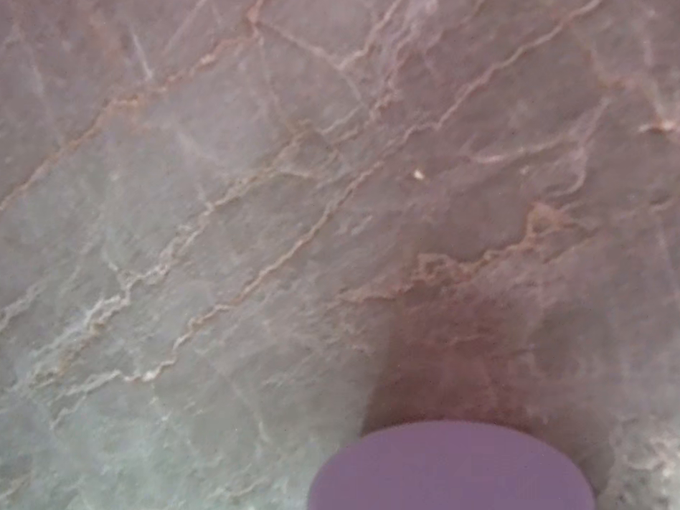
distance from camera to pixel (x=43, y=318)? 5.0 in or so.
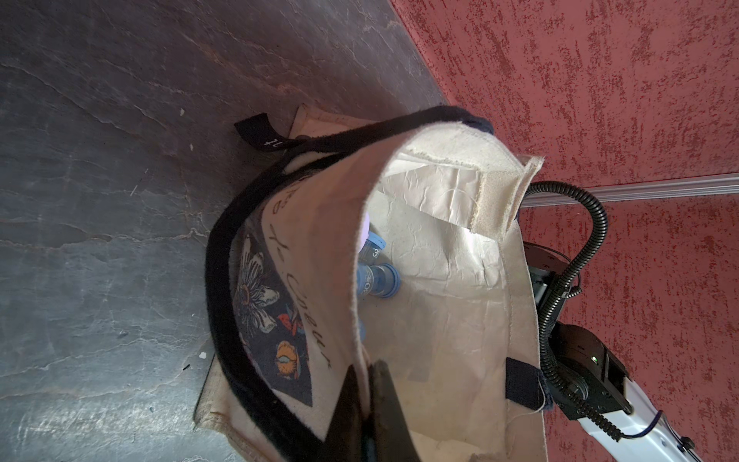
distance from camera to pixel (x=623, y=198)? 29.1 in or so.
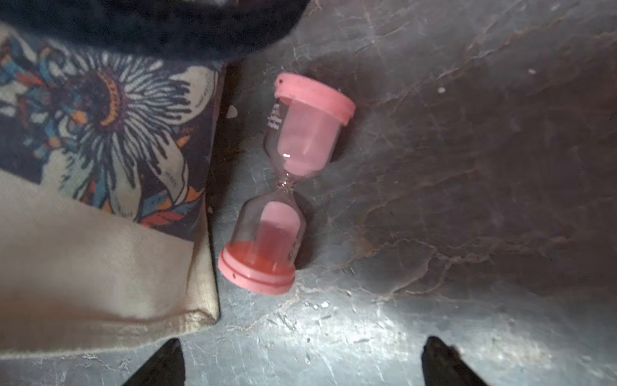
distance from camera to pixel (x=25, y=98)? 3.3 in or so.
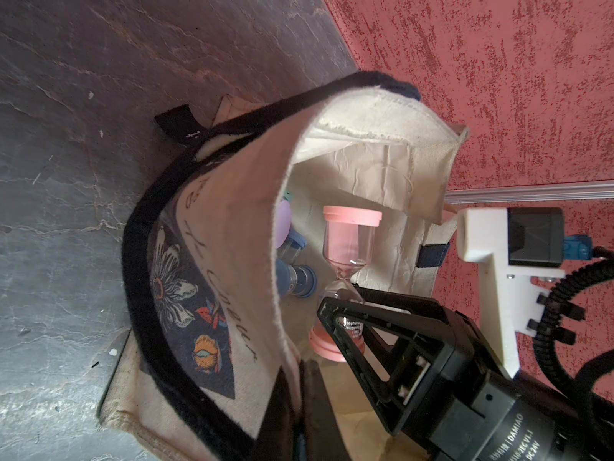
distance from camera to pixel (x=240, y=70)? 12.6 in or so.
